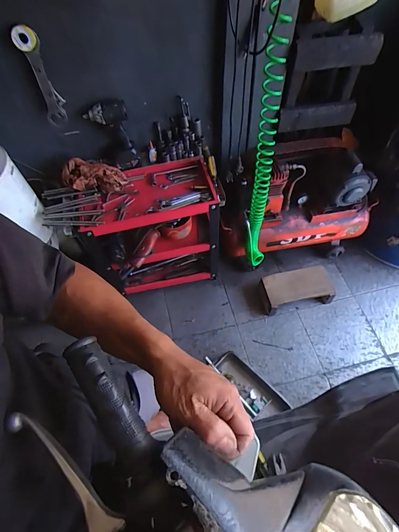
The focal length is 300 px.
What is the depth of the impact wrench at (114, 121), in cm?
108.7
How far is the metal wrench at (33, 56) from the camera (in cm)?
91.0
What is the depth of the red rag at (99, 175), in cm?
112.7
